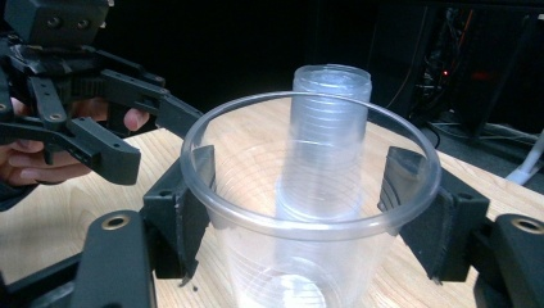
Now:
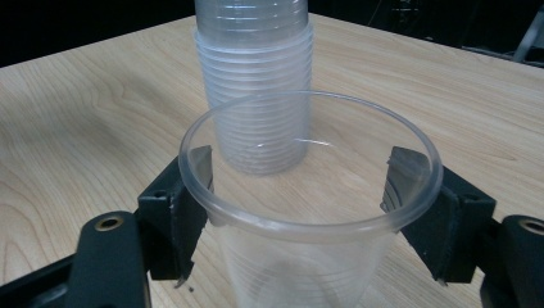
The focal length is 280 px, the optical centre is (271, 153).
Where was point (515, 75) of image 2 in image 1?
[528, 203]
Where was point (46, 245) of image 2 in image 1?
out of view
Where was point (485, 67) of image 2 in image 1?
[501, 191]
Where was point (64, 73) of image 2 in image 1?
[144, 160]
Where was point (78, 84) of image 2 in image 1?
[156, 173]
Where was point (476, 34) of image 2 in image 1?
[499, 112]
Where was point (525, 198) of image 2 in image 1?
out of view
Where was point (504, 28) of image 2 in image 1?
[527, 111]
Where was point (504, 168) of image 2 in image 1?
out of view
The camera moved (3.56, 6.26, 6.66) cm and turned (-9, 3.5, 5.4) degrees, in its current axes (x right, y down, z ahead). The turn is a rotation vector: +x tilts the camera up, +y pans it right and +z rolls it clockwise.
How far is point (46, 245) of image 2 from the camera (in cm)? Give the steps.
In image 1: out of view, so can't triangulate
Depth ~ 16.4 cm
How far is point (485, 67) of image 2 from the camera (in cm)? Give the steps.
In image 1: (501, 191)
Lens distortion: small
Corrected for the turn = (501, 191) rotated by (9, -3.5, -5.4) degrees = (473, 126)
Shift in y = 126 - 67 = 59 px
Pixels from centre = 126 - 153 = -27 px
Depth = (focal length * move down - pixels from centre * move ahead) / shift = (280 * 6.26 - (-27) * 6.66) / 59 = (1752.8 - (-179.82)) / 59 = 1932.62 / 59 = 32.8 cm
